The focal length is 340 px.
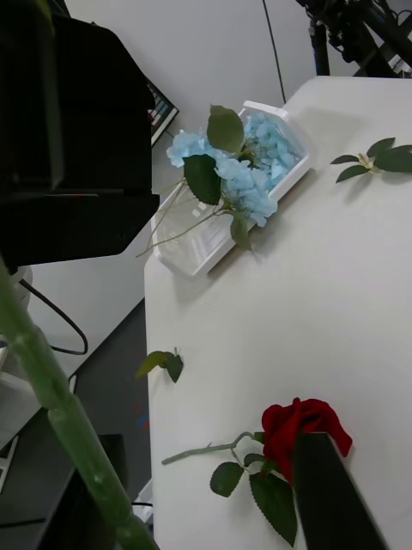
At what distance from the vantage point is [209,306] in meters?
0.666

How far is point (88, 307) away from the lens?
9.567 ft

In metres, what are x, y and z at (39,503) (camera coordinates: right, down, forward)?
(-1.192, 1.672, 2.457)

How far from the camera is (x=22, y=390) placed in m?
2.939

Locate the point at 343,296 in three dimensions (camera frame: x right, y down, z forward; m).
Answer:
(0.185, 0.027, 0.438)

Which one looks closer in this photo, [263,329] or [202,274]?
[263,329]

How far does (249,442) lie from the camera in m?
0.425

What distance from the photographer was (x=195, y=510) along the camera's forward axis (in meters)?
0.431

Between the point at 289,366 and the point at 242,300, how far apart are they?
0.178 metres

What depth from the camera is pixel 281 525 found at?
0.320 metres

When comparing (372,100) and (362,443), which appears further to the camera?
(372,100)

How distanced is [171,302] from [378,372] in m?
0.524

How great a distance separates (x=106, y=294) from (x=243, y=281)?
2.435m

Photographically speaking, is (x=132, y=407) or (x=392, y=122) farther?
(x=132, y=407)

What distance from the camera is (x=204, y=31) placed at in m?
1.977

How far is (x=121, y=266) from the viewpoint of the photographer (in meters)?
2.775

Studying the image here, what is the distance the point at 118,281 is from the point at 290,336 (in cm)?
252.0
